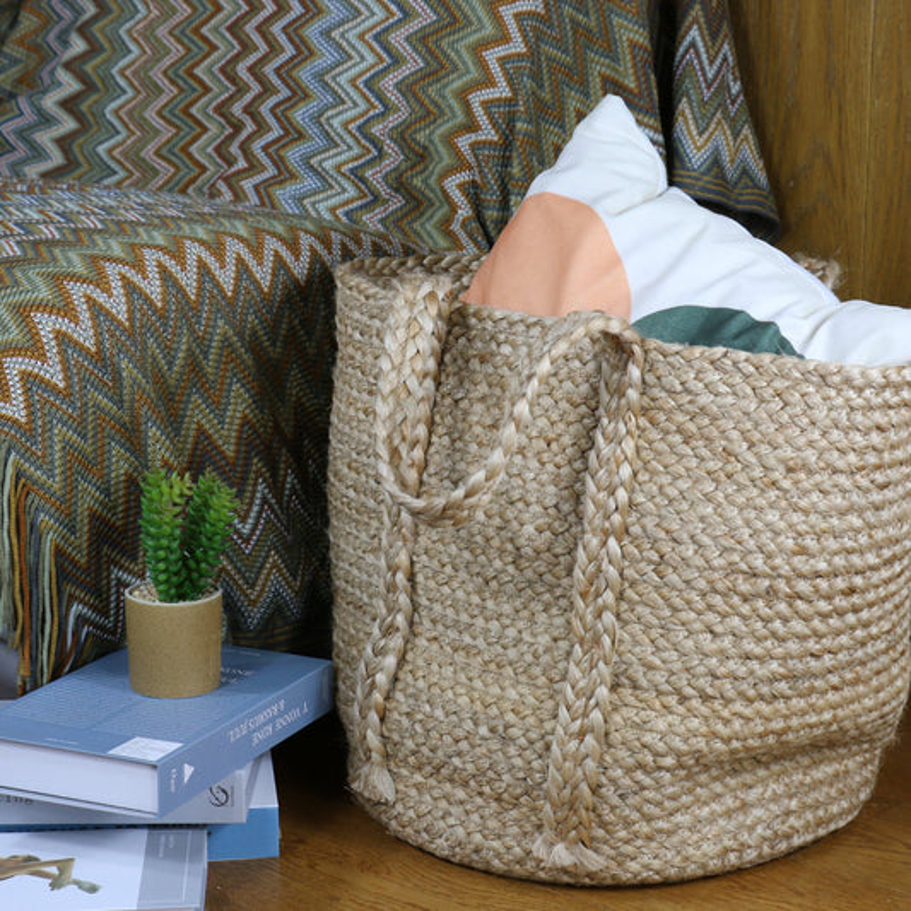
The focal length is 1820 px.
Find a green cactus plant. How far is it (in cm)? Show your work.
Pixel: (183, 532)
Opposite edges: (180, 600), (187, 474)
Apparent size = √((187 - 180)² + (600 - 474)²) = 126 px
True size ≈ 8.9 cm
Depth = focal length × true size / apparent size = 1820 × 8.9 / 126 = 128.6 cm
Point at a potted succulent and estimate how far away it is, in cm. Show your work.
Pixel: (178, 585)
Opposite edges: (170, 696), (188, 476)
Apparent size = √((188 - 170)² + (696 - 476)²) = 221 px
True size ≈ 15.5 cm
Depth = focal length × true size / apparent size = 1820 × 15.5 / 221 = 127.6 cm
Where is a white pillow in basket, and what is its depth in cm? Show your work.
Pixel: (669, 260)
Opposite edges: (522, 205), (908, 352)
Apparent size = √((908 - 522)² + (352 - 205)²) = 413 px
True size ≈ 29.9 cm
Depth = focal length × true size / apparent size = 1820 × 29.9 / 413 = 131.8 cm
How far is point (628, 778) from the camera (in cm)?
123.3
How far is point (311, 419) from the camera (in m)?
1.50
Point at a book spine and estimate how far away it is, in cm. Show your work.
Pixel: (243, 739)
Opposite edges: (159, 793), (330, 682)
Apparent size = √((330 - 159)² + (793 - 682)²) = 204 px
True size ≈ 14.2 cm
Depth = focal length × true size / apparent size = 1820 × 14.2 / 204 = 126.7 cm
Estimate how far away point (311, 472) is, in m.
1.51
